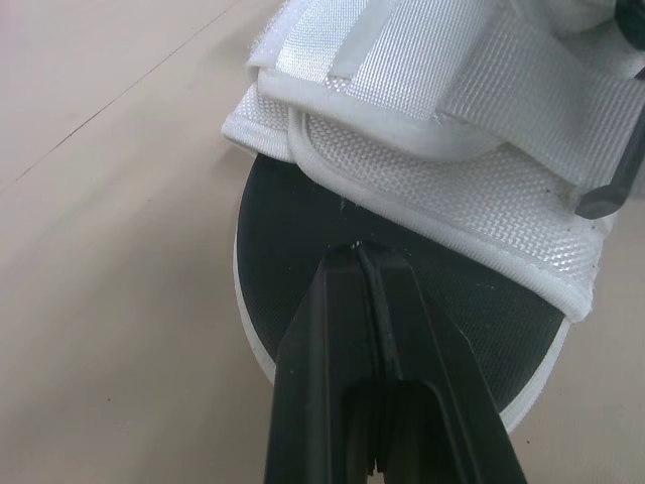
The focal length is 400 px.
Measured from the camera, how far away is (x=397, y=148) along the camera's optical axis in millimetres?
90

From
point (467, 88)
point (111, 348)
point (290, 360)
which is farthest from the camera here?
point (111, 348)

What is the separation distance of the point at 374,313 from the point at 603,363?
78 millimetres

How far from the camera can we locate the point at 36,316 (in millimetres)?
139

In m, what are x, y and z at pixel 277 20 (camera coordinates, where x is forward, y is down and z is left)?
(0.108, -0.060, 0.013)

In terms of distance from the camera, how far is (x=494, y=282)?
0.093m

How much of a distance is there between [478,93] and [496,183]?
21 mm

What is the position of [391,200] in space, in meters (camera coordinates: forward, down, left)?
(0.094, -0.009, -0.015)

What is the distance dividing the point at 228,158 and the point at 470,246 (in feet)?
0.405

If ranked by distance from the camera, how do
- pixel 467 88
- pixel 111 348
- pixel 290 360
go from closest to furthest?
pixel 290 360 < pixel 467 88 < pixel 111 348

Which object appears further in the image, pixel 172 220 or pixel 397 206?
pixel 172 220

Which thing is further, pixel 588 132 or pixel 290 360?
pixel 588 132

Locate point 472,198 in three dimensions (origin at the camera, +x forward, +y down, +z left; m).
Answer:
(0.092, -0.010, -0.034)

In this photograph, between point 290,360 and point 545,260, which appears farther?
point 545,260

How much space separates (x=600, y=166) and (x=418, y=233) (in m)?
0.042

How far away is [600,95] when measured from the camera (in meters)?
0.089

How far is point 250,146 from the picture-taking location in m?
0.113

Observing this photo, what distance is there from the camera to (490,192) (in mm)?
92

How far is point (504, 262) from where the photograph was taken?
0.089 metres

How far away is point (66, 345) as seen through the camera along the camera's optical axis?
13.0cm

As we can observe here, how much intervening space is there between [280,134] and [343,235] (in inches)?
1.31

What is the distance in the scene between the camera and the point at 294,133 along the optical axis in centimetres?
10.2
